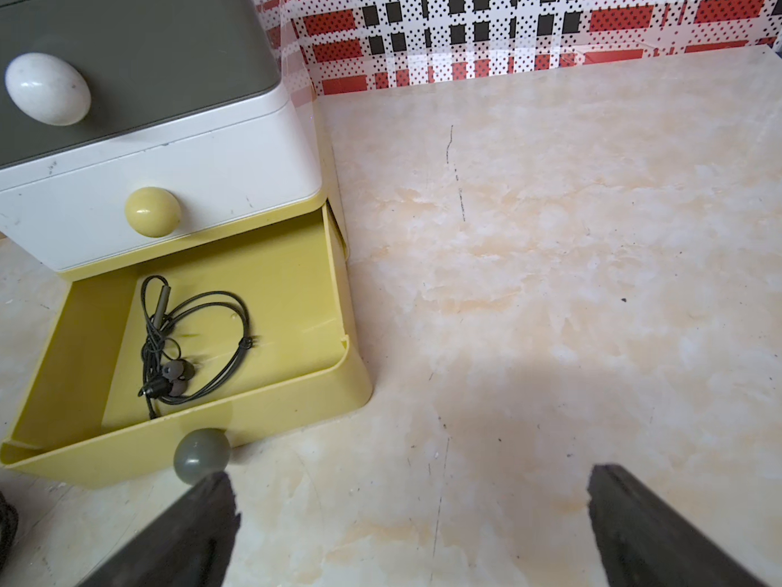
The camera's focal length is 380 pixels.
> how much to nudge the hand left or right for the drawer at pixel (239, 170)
Left: 11.1 cm.
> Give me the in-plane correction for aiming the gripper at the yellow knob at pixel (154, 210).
Left: 15.6 cm, up: 2.3 cm.
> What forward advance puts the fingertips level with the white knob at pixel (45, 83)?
About 12.5 cm.
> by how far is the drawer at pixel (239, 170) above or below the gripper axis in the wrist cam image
Up: 4.0 cm.
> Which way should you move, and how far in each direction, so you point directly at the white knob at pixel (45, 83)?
Left: 16.6 cm, up: 8.7 cm.
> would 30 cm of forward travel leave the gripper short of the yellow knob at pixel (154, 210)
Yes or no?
No.
